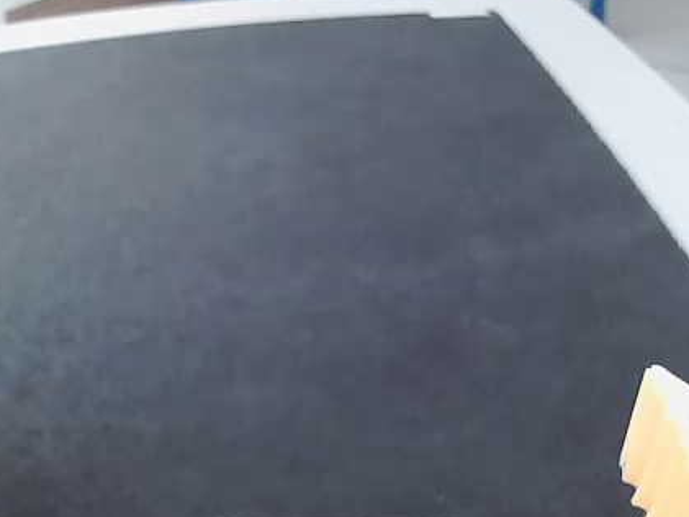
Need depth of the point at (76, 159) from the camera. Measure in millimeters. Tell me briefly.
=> Approximately 656mm.
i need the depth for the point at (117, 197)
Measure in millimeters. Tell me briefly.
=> Close to 597mm.
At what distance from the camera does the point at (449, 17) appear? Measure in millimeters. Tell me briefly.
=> Maybe 945mm.
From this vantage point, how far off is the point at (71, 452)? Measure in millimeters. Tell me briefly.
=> About 379mm.
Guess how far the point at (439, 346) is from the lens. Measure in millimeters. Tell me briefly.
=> Close to 441mm.
